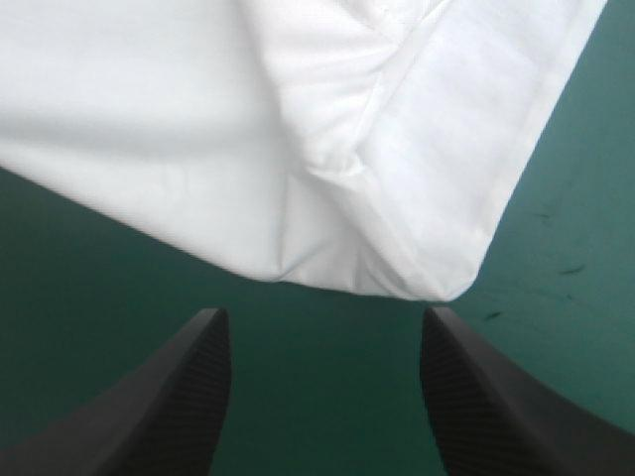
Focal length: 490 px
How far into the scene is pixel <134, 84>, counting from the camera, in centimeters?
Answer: 19.1
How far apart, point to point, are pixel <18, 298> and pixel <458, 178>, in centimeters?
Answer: 19.2
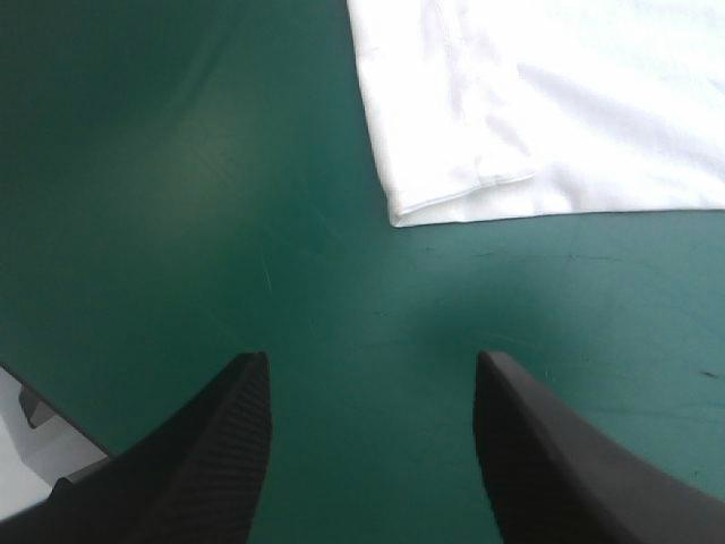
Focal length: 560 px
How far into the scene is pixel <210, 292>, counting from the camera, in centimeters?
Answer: 26.9
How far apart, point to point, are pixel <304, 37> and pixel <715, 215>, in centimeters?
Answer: 19.1
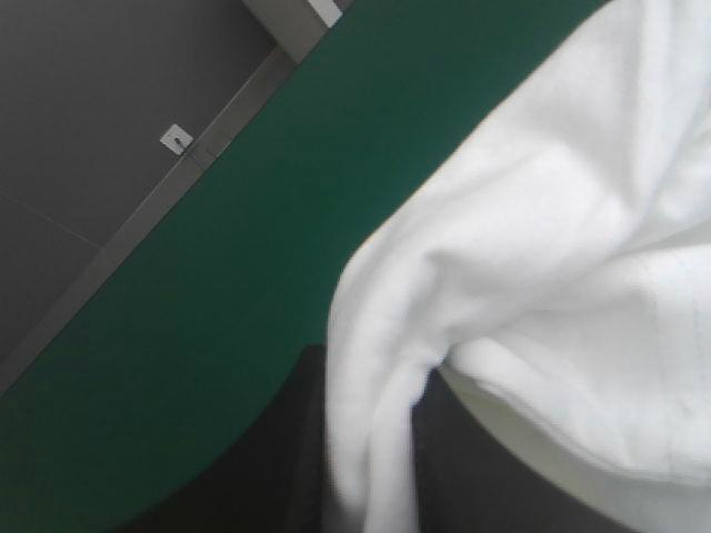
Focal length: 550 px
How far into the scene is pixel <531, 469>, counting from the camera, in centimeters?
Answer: 7.4
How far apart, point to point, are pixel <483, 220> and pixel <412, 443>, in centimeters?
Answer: 5.0
